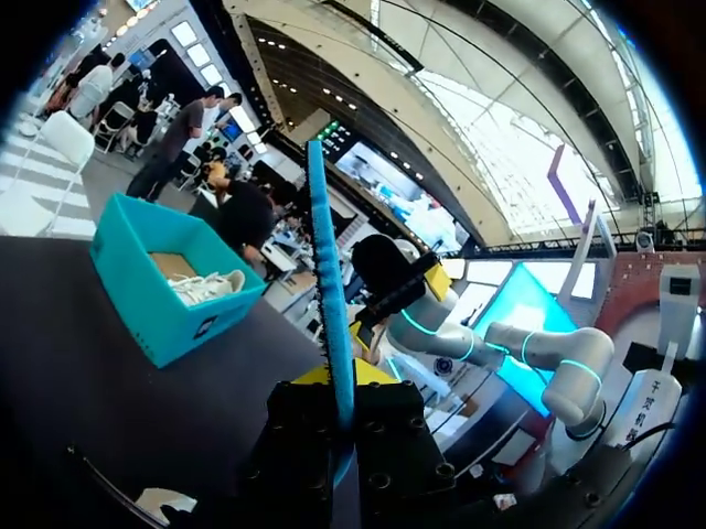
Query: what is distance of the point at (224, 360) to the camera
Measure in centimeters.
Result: That's 42.0 centimeters.
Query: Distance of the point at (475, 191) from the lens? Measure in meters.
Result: About 5.202 meters from the camera.
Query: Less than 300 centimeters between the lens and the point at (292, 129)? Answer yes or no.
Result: no
